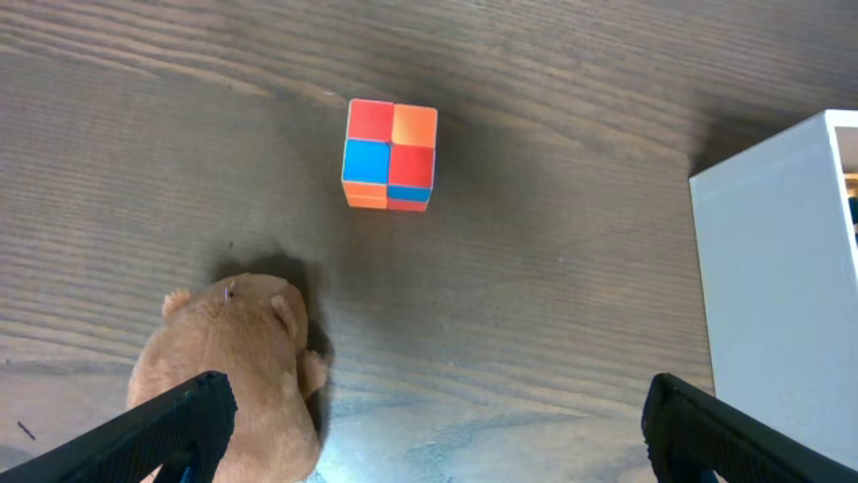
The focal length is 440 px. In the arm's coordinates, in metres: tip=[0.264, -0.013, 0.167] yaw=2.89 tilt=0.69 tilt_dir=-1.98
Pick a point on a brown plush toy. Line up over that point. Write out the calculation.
Brown plush toy: pixel (243, 354)
Going straight down, the gripper lands at: (392, 360)
Gap right in the picture ~ -0.068 m
Gap up in the picture ~ 0.004 m
Picture right, in the arm's axes = (cos(yaw), sin(yaw)) = (cos(2.89), sin(2.89)) = (-0.969, 0.249)
Picture up, in the arm's axes = (-sin(yaw), cos(yaw)) = (-0.249, -0.969)
Move = gap right * picture right + gap up * picture up = -0.068 * (-0.969, 0.249) + 0.004 * (-0.249, -0.969) = (0.065, -0.021) m
Goal = tip + move = (0.264, -0.013) + (0.065, -0.021) = (0.329, -0.034) m
Distance to move = sqrt(0.065**2 + (-0.021)**2) = 0.068 m
Lined up before the move (within 0.02 m)? 0.068 >= 0.02, so no
